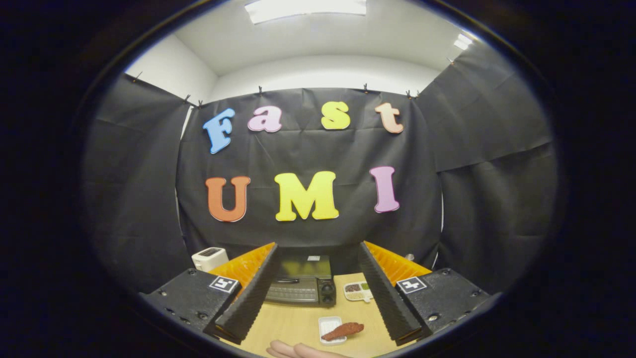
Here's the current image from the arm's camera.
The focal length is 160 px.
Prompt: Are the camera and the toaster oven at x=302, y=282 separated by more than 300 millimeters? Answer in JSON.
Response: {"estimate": true}

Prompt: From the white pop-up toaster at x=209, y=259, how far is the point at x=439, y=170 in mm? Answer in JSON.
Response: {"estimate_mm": 1463}

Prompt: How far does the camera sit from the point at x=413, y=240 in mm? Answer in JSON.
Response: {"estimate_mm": 815}

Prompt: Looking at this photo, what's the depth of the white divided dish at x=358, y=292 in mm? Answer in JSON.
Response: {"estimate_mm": 514}

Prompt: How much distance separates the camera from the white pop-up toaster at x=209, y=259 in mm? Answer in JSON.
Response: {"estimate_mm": 540}

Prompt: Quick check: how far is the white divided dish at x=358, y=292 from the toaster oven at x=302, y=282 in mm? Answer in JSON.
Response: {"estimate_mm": 305}

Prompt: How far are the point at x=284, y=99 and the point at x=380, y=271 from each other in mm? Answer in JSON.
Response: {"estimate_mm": 1247}

